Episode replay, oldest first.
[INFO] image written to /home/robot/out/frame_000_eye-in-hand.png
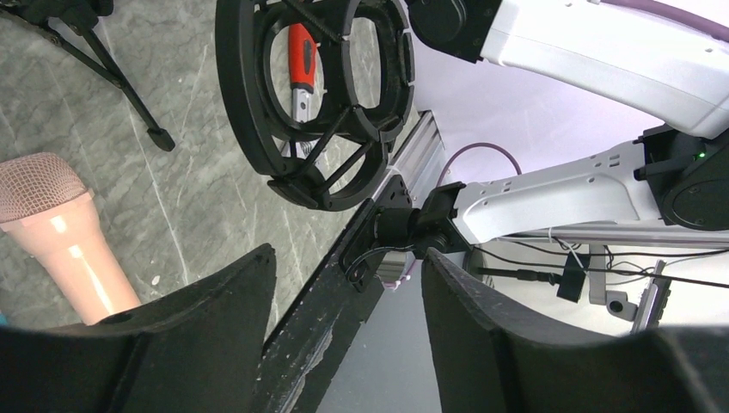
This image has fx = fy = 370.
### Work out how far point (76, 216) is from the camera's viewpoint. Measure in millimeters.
221

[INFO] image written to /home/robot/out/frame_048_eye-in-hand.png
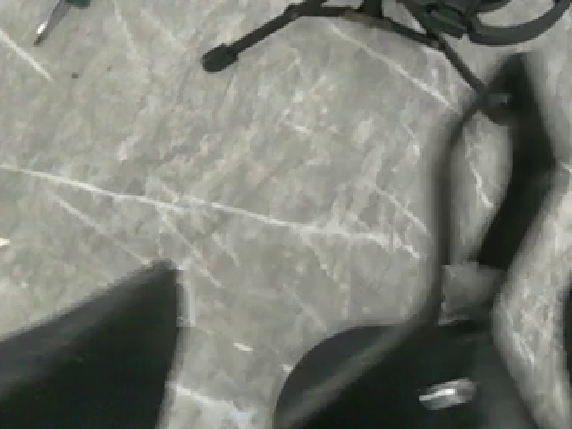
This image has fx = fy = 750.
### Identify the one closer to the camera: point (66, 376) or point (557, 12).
point (66, 376)

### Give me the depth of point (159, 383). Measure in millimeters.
140

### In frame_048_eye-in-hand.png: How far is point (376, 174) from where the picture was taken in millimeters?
461

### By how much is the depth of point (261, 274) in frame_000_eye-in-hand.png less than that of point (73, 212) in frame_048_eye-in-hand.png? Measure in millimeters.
332

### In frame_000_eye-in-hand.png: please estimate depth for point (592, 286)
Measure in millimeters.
756

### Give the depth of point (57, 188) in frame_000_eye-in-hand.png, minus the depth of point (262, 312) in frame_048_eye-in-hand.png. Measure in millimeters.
-218

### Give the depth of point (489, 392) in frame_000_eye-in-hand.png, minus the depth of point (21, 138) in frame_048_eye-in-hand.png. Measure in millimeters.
-405

